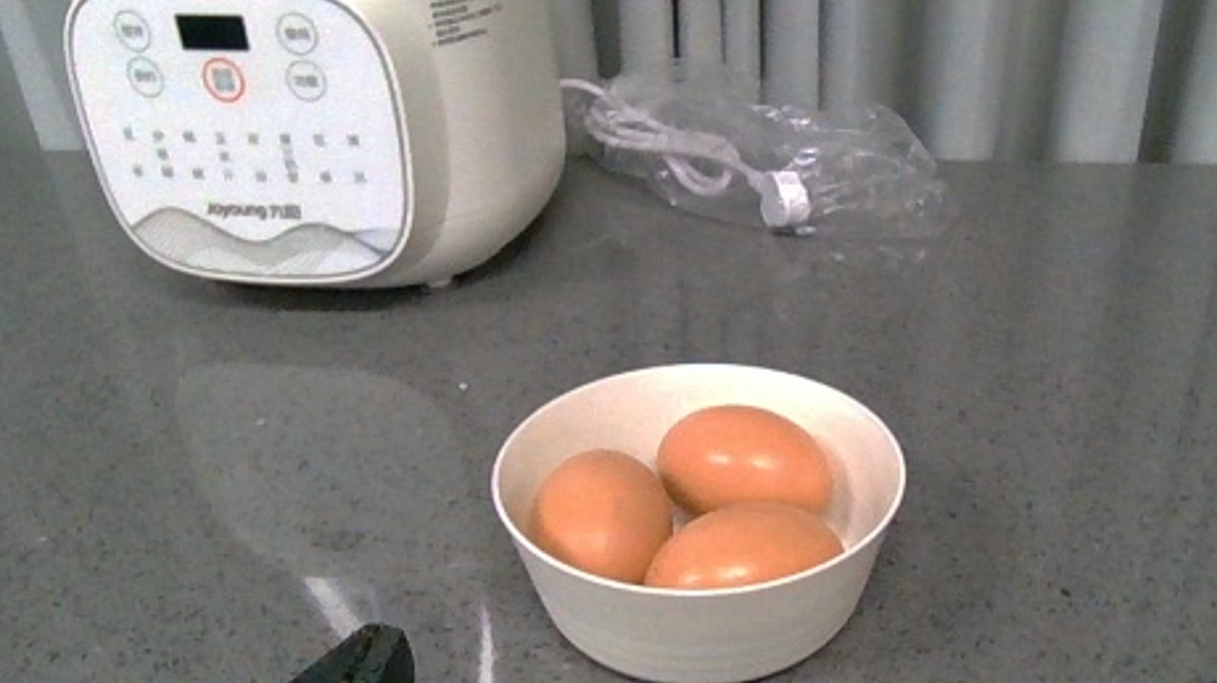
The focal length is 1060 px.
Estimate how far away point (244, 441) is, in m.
0.405
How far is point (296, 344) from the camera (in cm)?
47.7
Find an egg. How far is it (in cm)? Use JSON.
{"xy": [745, 544], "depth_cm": 27.7}
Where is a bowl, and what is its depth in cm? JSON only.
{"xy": [645, 631], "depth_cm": 26.9}
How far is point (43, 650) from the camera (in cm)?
30.6
